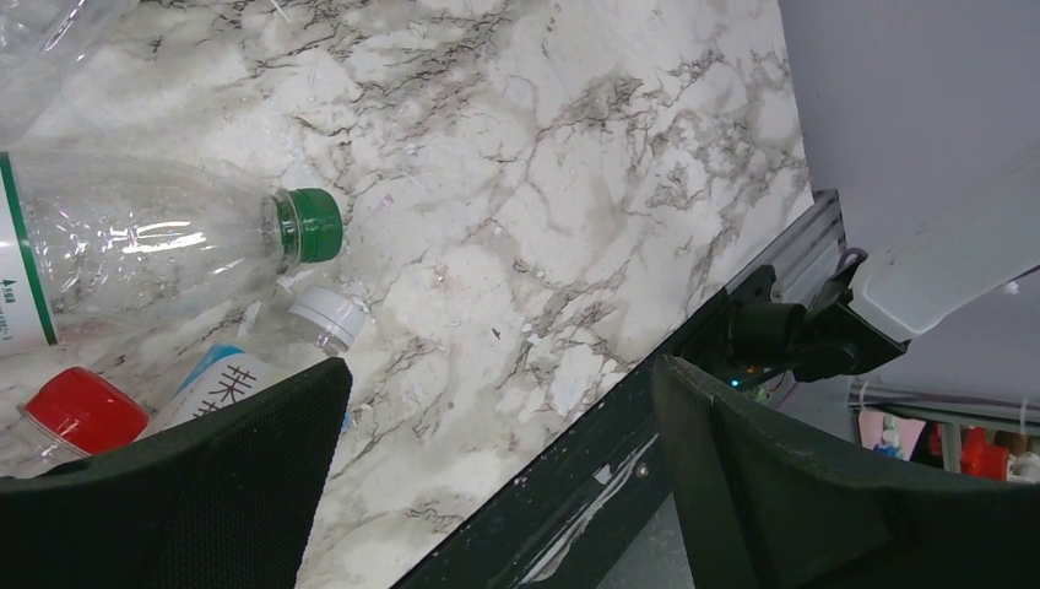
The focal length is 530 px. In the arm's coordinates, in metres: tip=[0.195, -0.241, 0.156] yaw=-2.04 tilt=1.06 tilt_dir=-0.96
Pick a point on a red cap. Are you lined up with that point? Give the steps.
Red cap: at (81, 408)
Where the gripper would land, going straight down: (348, 344)
Error right in the picture ≈ -0.089 m
Error up in the picture ≈ -0.016 m
Picture right, in the arm's axes = (cos(yaw), sin(yaw)) = (cos(-2.04), sin(-2.04)) = (-0.452, -0.892)
Picture up, in the arm's axes = (-sin(yaw), cos(yaw)) = (0.892, -0.452)
Move = error right × picture right + error up × picture up = -0.089 × (-0.452, -0.892) + (-0.016) × (0.892, -0.452) = (0.026, 0.087) m
Goal = tip + move = (0.195, -0.241) + (0.026, 0.087) = (0.221, -0.154) m
Length of the move = √(0.026² + 0.087²) = 0.091 m
Lined up (within 0.02 m)? 0.091 ≥ 0.02, so no
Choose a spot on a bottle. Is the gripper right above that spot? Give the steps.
Bottle: at (139, 238)
Where the gripper would land, going straight down: (348, 344)
Error right in the picture ≈ -0.071 m
Error up in the picture ≈ 0.045 m
Picture right, in the arm's axes = (cos(yaw), sin(yaw)) = (cos(-2.04), sin(-2.04)) = (-0.452, -0.892)
Picture up, in the arm's axes = (-sin(yaw), cos(yaw)) = (0.892, -0.452)
Move = error right × picture right + error up × picture up = -0.071 × (-0.452, -0.892) + 0.045 × (0.892, -0.452) = (0.072, 0.043) m
Goal = tip + move = (0.195, -0.241) + (0.072, 0.043) = (0.267, -0.198) m
Length of the move = √(0.072² + 0.043²) = 0.084 m
Lined up (within 0.02 m)? 0.084 ≥ 0.02, so no
